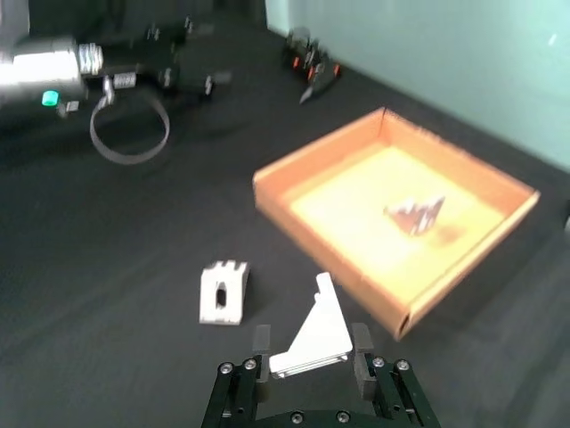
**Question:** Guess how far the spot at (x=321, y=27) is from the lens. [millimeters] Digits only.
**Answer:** 1004

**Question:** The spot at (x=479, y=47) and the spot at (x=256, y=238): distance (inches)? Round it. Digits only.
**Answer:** 25

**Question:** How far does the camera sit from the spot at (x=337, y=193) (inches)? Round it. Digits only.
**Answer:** 16

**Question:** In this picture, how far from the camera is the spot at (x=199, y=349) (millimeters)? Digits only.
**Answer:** 280

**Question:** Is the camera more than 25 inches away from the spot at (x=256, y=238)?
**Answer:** No.

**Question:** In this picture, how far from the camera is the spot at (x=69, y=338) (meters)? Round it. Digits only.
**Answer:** 0.29

